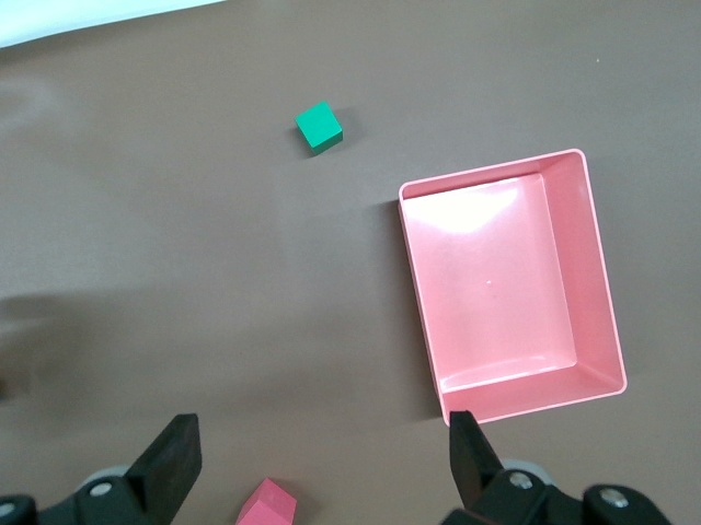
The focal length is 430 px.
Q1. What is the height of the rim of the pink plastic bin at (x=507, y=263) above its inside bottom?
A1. Approximately 9.0 cm

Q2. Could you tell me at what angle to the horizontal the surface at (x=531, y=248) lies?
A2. Approximately 0 degrees

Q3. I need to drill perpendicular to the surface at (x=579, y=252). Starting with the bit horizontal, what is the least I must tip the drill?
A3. Approximately 6 degrees

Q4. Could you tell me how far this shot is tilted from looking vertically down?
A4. Approximately 1 degree

